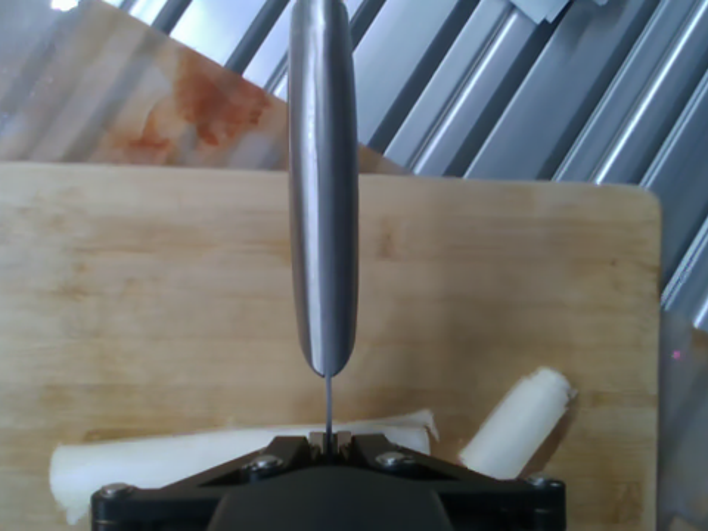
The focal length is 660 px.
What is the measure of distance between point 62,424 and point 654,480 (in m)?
0.272

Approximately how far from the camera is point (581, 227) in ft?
1.034

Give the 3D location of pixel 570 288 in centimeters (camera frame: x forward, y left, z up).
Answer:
(31.4, -10.1, -1.1)

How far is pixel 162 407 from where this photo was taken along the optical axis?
29.9cm

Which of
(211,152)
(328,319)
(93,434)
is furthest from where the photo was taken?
(211,152)

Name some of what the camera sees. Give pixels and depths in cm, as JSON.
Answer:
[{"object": "blade", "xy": [323, 176], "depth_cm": 15.2}, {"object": "board", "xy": [130, 309], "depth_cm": 29.9}]

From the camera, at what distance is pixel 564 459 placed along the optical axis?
1.026ft

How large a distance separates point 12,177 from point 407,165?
0.599 ft

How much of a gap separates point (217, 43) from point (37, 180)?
10.6 centimetres

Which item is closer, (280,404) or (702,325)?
(280,404)

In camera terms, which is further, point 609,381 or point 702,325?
point 702,325

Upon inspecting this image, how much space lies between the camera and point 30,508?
0.294 m

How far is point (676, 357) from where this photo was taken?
0.335 metres

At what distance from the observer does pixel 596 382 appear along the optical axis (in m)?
0.314

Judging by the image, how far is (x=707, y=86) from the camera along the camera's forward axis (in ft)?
1.119

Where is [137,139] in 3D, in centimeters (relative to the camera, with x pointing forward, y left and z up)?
(31.9, 10.4, 6.1)

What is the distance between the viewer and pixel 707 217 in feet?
1.114

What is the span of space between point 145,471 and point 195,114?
0.542 ft
